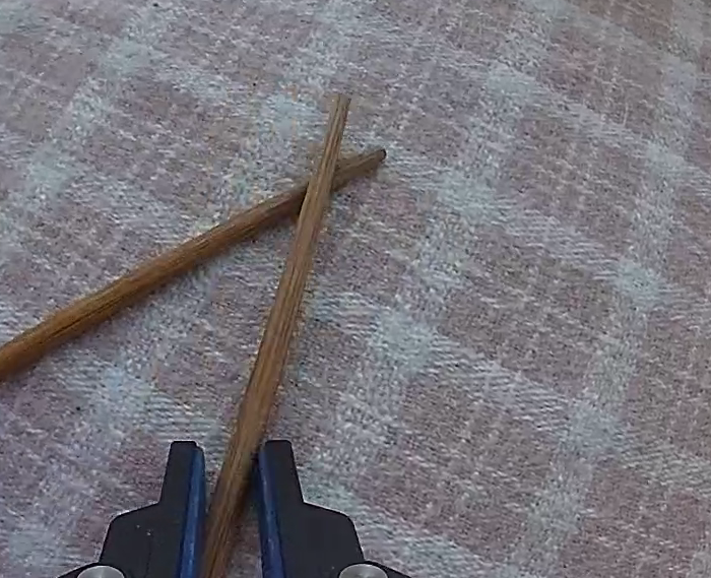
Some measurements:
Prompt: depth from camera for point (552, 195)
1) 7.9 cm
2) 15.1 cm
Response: 2) 15.1 cm

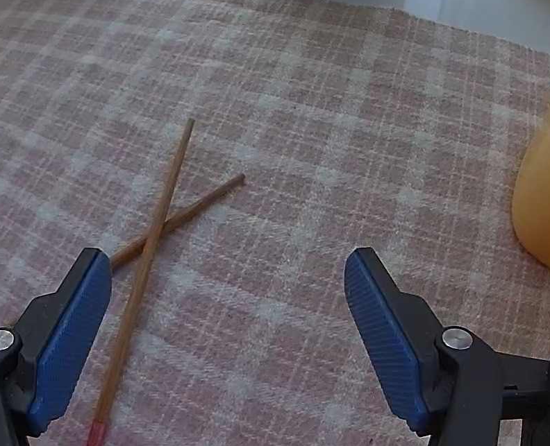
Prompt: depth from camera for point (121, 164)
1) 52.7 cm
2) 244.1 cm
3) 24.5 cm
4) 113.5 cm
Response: 3) 24.5 cm

